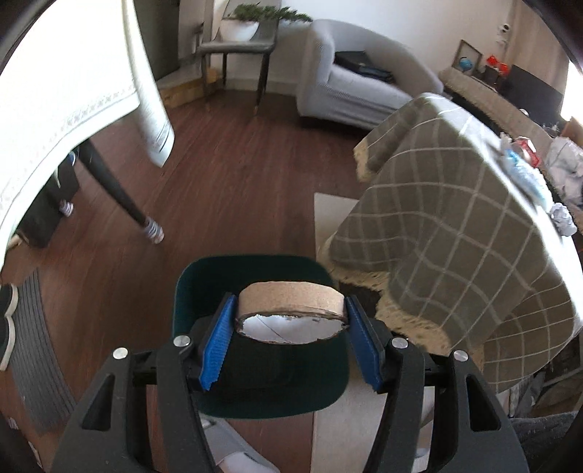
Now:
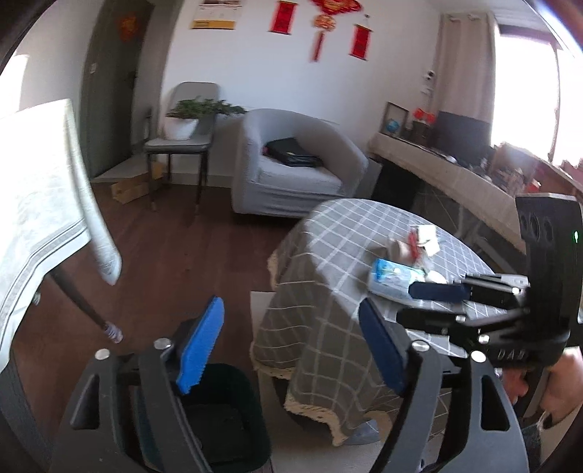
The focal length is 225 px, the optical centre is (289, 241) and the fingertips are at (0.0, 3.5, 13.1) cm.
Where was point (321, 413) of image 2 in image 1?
[423, 331]
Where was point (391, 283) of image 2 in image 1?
[526, 174]
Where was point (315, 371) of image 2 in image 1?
[447, 264]
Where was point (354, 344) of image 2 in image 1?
[507, 227]
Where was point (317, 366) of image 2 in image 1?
[451, 257]
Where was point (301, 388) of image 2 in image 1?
[418, 290]
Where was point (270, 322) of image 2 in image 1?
[370, 204]
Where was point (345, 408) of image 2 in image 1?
[467, 322]
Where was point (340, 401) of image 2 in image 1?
[461, 313]
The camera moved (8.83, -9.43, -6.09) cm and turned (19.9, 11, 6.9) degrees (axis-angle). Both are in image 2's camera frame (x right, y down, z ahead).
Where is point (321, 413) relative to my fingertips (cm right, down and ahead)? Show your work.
Match in image 1: (423, 331)
Lens distortion: too large to triangulate
Estimated depth: about 25.7 cm
Right of the camera: about 4.6 cm
Down from the camera: about 25.6 cm
Offset = (right, down, depth) - fingertips = (4.6, 25.6, 25.7) - (0.0, 3.5, 13.1) = (4.6, 22.1, 12.6) cm
Between the fingers? no
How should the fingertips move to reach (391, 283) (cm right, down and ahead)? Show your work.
Match in image 1: (526, 174)
Lens distortion: too large to triangulate
Estimated depth: about 24.7 cm
Right of the camera: about 12.1 cm
Down from the camera: about 5.1 cm
Offset = (right, down, depth) - fingertips = (12.1, 5.1, 24.7) - (0.0, 3.5, 13.1) = (12.1, 1.6, 11.6) cm
Between the fingers? no
